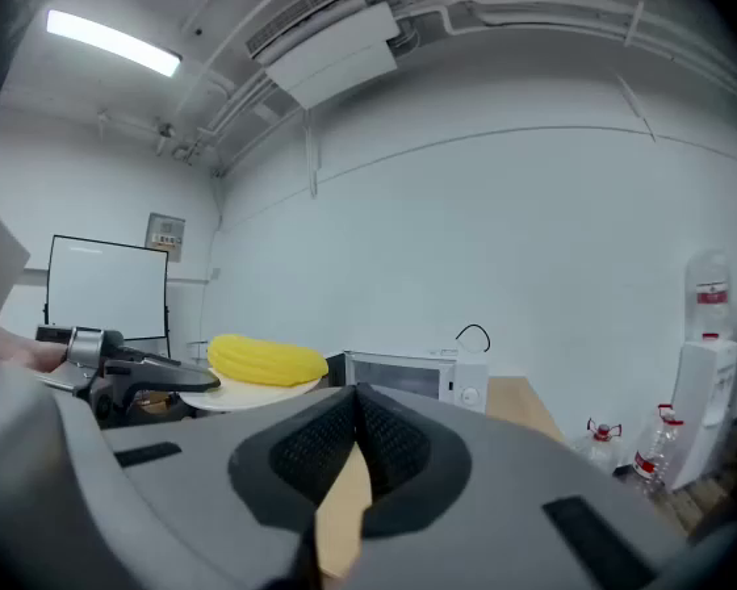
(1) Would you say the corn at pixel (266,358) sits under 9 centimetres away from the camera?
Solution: No
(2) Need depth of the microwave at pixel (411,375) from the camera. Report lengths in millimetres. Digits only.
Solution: 704
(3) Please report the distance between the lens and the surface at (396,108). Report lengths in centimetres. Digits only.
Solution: 107.5
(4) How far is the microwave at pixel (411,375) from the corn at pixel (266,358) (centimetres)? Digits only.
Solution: 62.2
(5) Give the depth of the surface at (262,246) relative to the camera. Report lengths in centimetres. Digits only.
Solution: 156.5
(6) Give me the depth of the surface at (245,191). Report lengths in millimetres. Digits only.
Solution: 1791
